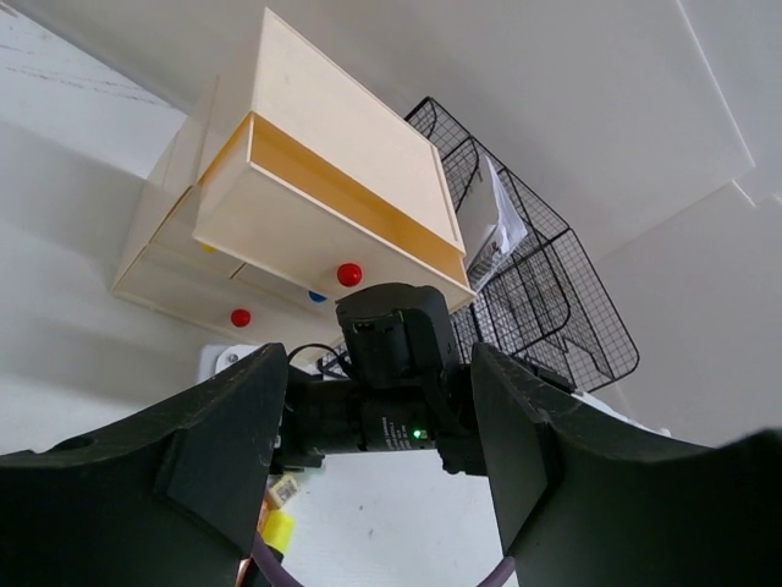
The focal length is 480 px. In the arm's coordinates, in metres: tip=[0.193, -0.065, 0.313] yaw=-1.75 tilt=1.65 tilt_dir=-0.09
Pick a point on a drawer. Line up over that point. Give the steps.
Drawer: at (164, 284)
Going straight down, the gripper lands at: (52, 576)
Offset right in the picture ≈ -0.027 m, ignoring height (the point only appears right of the landing spot because of the viewpoint)
Offset up in the picture ≈ 0.225 m
Picture right, in the arm's axes = (cos(yaw), sin(yaw)) = (cos(-1.75), sin(-1.75)) = (-0.178, -0.984)
Picture up, in the arm's axes = (-sin(yaw), cos(yaw)) = (0.984, -0.178)
Move = offset right * picture right + offset up * picture up = -0.027 * (-0.178, -0.984) + 0.225 * (0.984, -0.178) = (0.226, -0.013) m
Target = tip + move = (0.193, -0.065) + (0.226, -0.013) = (0.419, -0.078) m
Length of the move = sqrt(0.226^2 + (-0.013)^2) = 0.226 m
Lined up already (within 0.02 m)? 0.226 >= 0.02, so no
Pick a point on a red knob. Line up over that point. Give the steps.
Red knob: at (348, 274)
Going straight down, the gripper lands at: (52, 576)
Offset right in the picture ≈ 0.063 m
Offset up in the picture ≈ 0.176 m
Picture right, in the arm's axes = (cos(yaw), sin(yaw)) = (cos(-1.75), sin(-1.75)) = (-0.178, -0.984)
Picture up, in the arm's axes = (-sin(yaw), cos(yaw)) = (0.984, -0.178)
Move = offset right * picture right + offset up * picture up = 0.063 * (-0.178, -0.984) + 0.176 * (0.984, -0.178) = (0.162, -0.093) m
Target = tip + move = (0.193, -0.065) + (0.162, -0.093) = (0.355, -0.158) m
Length of the move = sqrt(0.162^2 + (-0.093)^2) = 0.187 m
Lined up already (within 0.02 m)? 0.187 >= 0.02, so no
